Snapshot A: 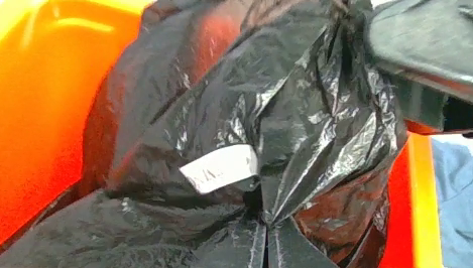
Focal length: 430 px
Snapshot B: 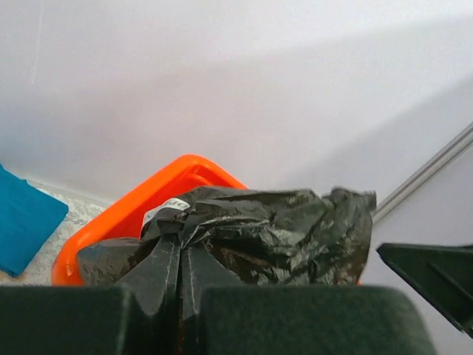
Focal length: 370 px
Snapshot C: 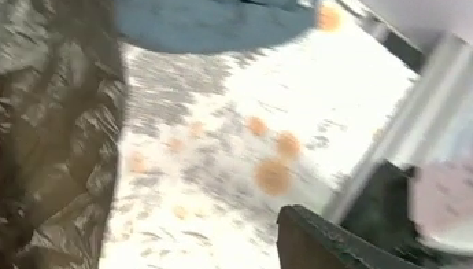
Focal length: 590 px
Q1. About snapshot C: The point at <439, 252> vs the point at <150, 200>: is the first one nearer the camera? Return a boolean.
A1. True

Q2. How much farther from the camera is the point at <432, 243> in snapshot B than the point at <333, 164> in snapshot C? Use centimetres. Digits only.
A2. 32.3

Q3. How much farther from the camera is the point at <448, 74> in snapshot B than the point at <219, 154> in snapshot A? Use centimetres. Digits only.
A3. 73.1

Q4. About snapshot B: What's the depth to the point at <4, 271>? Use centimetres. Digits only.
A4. 59.3

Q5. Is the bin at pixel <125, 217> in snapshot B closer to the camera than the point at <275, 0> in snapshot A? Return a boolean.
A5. False

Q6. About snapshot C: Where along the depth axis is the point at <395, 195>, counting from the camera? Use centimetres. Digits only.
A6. 51.1

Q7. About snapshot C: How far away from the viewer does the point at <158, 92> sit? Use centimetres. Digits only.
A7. 60.4

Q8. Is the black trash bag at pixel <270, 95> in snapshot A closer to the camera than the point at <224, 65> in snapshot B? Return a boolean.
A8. True

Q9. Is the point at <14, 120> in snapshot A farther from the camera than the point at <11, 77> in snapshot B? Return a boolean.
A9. False

